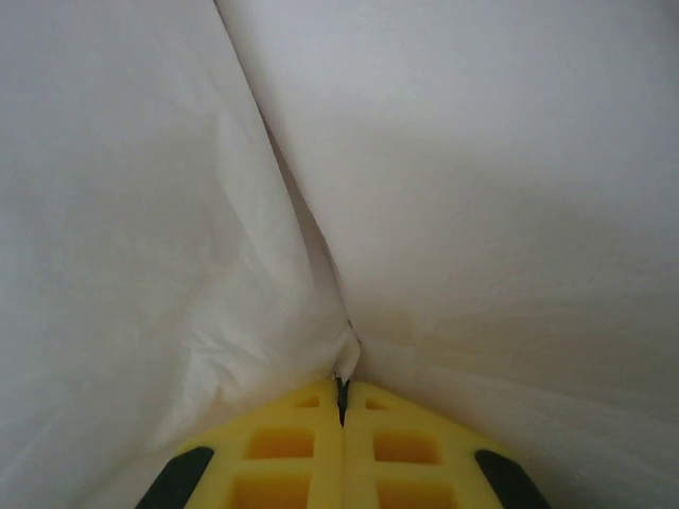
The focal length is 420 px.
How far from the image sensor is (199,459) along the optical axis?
0.061 meters

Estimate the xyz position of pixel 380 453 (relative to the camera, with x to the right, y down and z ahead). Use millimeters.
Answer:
(7, 33, 69)

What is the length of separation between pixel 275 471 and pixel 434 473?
2.3cm

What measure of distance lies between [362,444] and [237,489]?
0.065 feet

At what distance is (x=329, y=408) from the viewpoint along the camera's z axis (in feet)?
0.253

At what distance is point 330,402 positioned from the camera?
0.262 feet

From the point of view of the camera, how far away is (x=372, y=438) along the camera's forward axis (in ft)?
0.223

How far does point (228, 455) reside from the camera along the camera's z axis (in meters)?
0.062

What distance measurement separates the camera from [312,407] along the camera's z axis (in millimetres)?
79

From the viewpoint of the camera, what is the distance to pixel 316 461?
0.061 metres

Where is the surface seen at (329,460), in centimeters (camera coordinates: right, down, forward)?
(-0.1, 3.0, 6.1)

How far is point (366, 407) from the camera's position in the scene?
0.263ft

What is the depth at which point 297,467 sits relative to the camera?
60mm

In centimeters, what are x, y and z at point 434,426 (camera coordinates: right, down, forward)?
(1.7, 3.0, 7.1)

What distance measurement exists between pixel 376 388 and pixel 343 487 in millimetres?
31
